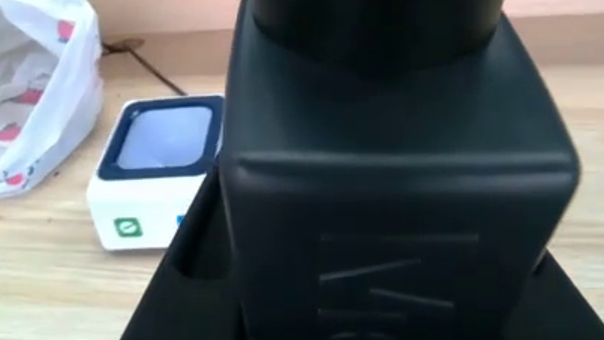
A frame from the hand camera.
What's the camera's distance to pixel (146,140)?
Somewhere near 0.366 m.
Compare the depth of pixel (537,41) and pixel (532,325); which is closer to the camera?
It's pixel (532,325).
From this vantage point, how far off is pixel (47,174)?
Somewhere near 0.444 m.
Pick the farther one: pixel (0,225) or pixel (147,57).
Pixel (147,57) is deeper.
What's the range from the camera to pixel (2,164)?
The camera is 0.410 m from pixel (2,164).
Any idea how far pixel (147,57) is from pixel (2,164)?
Just about 0.261 m.
